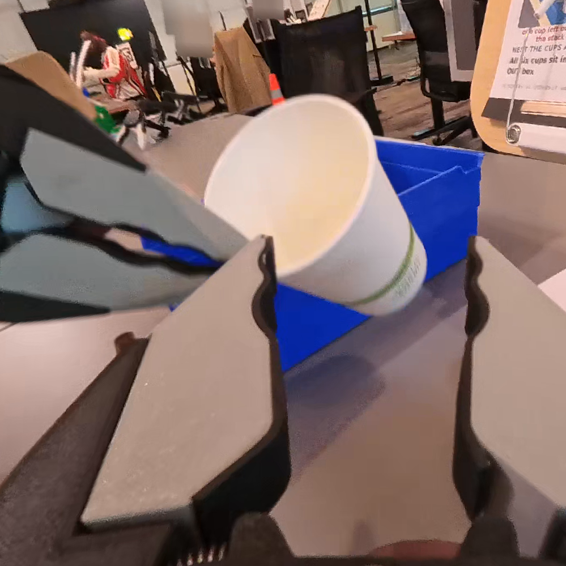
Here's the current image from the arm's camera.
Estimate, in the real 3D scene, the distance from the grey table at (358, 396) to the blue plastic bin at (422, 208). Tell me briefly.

The distance is about 0.17 metres.

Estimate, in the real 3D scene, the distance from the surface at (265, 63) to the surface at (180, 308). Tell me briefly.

The distance is about 4.52 metres.

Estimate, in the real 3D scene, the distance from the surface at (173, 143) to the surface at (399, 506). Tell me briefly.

The distance is about 1.41 metres.

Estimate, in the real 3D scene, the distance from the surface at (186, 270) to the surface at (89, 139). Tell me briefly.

The distance is about 0.06 metres.

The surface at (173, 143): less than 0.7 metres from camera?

no

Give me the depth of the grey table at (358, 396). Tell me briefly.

That's 0.33 metres.

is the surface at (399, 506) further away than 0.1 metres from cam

yes

